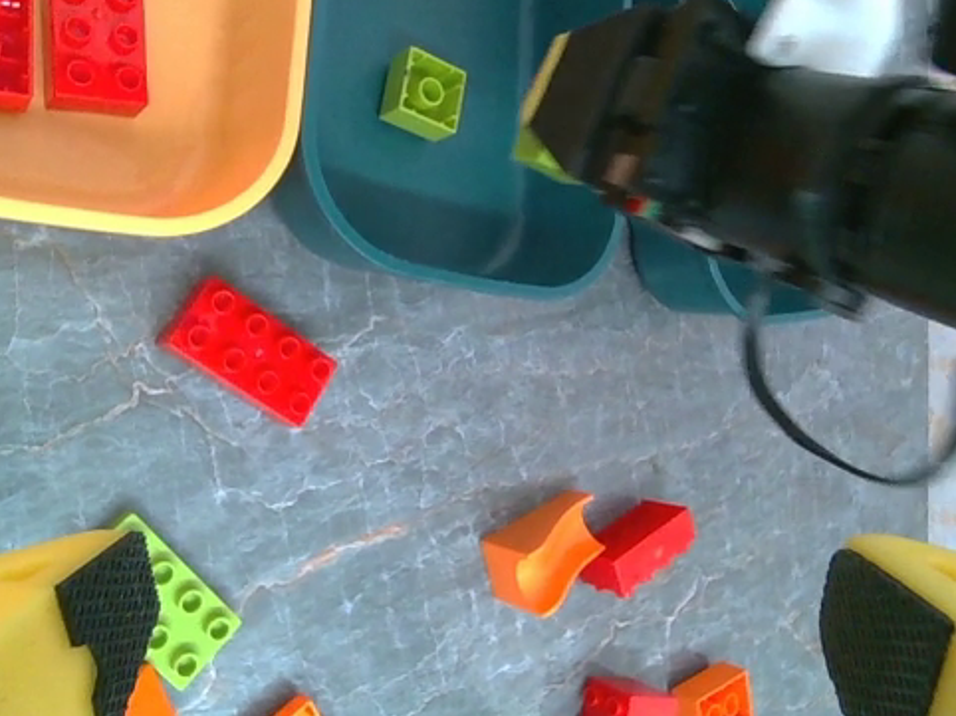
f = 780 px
Along the image's vertical axis, the red lego at column 239, row 344 is displaced from the lime green square brick at column 423, row 96 in this direction: down.
direction to move the red lego at column 239, row 344 to reach the lime green square brick at column 423, row 96, left or right: right
To reach the horizontal middle of the picture, the green lego at column 195, row 627 must slide right.
Vertical direction in the photo, the green lego at column 195, row 627 to the red lego at column 239, row 344: up.
